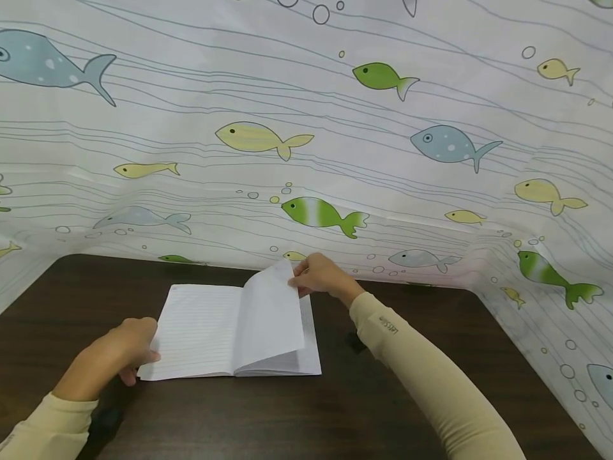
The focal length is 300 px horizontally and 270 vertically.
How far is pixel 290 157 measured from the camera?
1.659 ft

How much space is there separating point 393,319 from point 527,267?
432mm

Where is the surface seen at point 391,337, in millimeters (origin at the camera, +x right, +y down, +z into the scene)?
(110, 154, 376)

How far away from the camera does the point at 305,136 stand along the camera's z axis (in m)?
0.480

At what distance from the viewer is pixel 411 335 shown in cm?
37.5

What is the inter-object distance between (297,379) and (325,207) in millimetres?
344

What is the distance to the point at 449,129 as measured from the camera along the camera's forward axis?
484 mm

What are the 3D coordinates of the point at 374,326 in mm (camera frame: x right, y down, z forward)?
(91, 142, 390)

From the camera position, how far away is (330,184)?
555 millimetres

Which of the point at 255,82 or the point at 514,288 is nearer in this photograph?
the point at 255,82

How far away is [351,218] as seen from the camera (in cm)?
59.0

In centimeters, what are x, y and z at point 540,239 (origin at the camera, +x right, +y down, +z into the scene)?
(50.8, 2.2, 61.8)

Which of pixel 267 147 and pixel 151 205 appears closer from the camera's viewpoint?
pixel 267 147

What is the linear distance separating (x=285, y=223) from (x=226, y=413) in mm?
362

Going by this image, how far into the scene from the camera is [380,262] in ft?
2.209

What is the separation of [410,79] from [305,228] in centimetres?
34.1

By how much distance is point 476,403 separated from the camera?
311 mm

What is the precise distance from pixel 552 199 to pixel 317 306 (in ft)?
1.816

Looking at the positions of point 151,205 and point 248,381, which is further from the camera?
point 151,205

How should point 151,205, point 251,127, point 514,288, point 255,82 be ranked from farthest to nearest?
point 514,288, point 151,205, point 251,127, point 255,82

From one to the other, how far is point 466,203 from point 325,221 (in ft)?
0.914

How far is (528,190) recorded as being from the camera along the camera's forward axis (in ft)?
1.916

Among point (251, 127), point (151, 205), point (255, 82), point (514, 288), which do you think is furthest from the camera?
point (514, 288)
